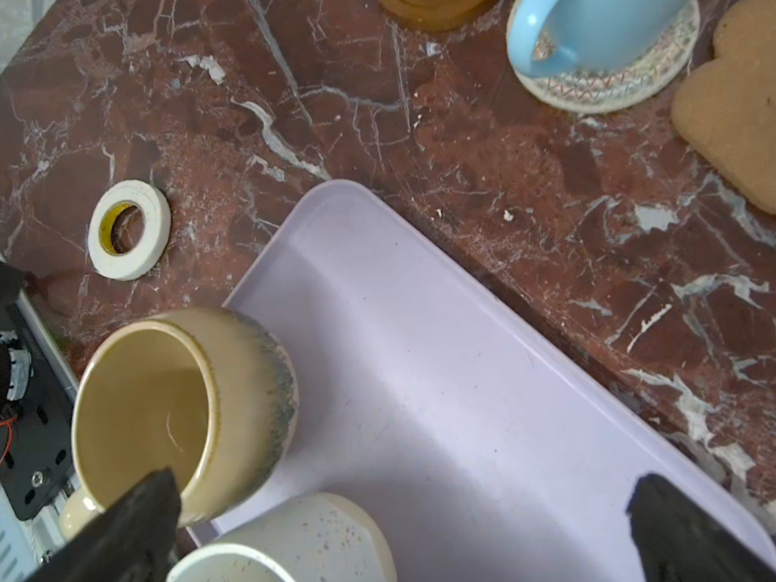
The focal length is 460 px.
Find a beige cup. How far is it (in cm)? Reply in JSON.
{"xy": [187, 396], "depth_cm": 27.5}
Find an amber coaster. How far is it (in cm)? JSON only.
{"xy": [443, 11], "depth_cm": 30.5}
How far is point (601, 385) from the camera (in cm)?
24.2
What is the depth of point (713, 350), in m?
0.230
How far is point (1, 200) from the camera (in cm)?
42.0
